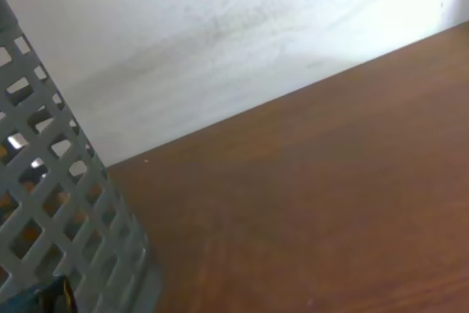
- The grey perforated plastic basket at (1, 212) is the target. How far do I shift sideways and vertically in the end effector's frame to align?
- 16.7 centimeters to the left; 7.0 centimeters down
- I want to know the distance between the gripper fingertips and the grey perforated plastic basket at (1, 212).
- about 22.4 centimeters
